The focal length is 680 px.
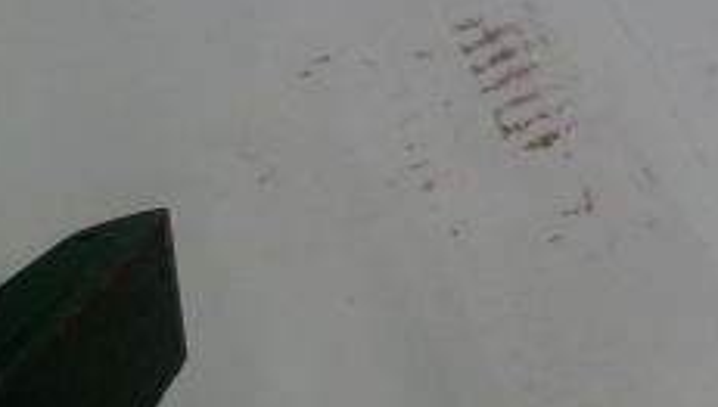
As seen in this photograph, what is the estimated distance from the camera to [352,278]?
0.275 meters

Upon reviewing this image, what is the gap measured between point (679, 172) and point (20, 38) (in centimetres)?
30.1

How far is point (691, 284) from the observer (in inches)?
10.33

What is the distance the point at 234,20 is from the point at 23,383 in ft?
0.902

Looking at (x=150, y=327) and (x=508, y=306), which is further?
(x=508, y=306)

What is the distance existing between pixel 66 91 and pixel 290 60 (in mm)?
99

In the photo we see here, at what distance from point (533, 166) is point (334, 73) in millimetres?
98

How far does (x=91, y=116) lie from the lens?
308mm

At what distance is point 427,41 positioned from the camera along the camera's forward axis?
1.010ft

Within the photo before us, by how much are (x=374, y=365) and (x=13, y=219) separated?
0.527ft

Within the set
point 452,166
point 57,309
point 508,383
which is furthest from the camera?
point 452,166

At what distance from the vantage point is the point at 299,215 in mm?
286

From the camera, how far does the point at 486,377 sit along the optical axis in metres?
0.258

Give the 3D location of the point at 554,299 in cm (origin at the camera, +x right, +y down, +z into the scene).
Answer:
(7.9, 3.9, 26.5)

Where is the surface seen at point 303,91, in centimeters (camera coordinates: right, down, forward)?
(-2.4, -5.0, 30.4)

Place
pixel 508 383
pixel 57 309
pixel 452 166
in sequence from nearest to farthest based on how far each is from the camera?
pixel 57 309, pixel 508 383, pixel 452 166

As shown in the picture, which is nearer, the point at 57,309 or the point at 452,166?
the point at 57,309

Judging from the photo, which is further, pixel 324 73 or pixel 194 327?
pixel 324 73

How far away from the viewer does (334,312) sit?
0.891 feet

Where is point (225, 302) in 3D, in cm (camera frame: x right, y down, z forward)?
(-5.2, 3.9, 27.6)

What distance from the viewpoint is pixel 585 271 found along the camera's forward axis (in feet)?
0.879

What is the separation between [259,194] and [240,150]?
22 millimetres

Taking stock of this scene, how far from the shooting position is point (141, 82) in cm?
31.2
